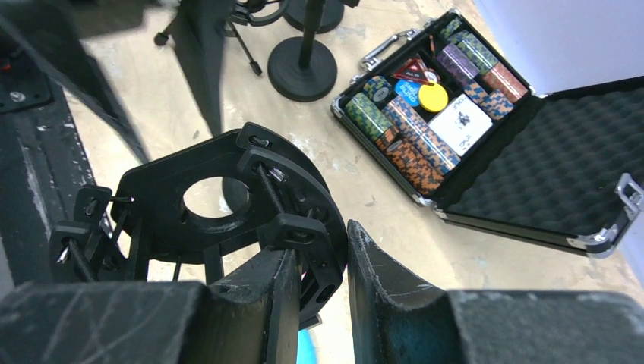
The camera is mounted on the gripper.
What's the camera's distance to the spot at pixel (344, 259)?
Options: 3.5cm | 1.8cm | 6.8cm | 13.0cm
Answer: 13.0cm
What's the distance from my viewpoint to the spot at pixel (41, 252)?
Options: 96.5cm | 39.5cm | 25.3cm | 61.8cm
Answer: 39.5cm
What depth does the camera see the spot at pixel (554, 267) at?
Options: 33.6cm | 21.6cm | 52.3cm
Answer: 52.3cm
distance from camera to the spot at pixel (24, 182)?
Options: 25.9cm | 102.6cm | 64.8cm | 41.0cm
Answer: 41.0cm
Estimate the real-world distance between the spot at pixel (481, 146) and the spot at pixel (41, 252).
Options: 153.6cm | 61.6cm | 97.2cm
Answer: 61.6cm
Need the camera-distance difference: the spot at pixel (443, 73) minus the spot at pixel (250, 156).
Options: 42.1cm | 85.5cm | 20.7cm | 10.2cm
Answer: 42.1cm
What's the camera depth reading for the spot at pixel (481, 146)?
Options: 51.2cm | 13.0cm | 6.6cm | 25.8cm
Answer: 51.2cm
